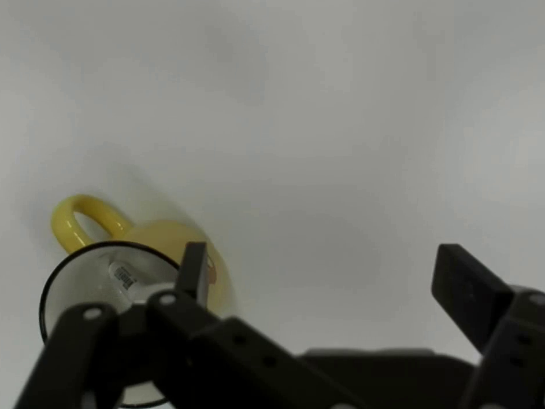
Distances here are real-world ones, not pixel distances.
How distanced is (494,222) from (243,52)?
0.20 meters

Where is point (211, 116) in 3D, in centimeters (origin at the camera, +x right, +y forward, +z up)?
(-4.2, 28.8, 6.0)

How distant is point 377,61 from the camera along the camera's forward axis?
0.28 m

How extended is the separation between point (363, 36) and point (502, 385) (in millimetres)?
240

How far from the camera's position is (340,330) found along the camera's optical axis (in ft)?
1.01

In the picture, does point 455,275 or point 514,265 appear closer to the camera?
point 455,275

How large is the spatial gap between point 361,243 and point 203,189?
116mm

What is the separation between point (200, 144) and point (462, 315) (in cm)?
20.1

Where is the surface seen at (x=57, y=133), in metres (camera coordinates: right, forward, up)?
(-0.155, 0.297, 0.051)

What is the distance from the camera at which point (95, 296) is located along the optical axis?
0.27m

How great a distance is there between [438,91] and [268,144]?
0.369 ft

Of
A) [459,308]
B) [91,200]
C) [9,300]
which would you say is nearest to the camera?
[459,308]

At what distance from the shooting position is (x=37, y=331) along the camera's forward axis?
1.074ft

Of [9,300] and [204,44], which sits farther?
[9,300]

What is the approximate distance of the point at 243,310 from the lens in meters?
0.31

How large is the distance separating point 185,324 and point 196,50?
0.23 meters

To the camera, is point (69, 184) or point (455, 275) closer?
point (455, 275)

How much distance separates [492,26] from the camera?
0.880 feet

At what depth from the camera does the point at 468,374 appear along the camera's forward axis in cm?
9.0

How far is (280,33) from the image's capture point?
27.6cm

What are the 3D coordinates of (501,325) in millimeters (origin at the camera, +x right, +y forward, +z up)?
(52, 100, -28)

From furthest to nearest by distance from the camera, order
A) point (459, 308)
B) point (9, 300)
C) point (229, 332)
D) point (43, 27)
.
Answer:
point (9, 300)
point (43, 27)
point (459, 308)
point (229, 332)

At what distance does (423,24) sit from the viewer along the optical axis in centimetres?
27.0
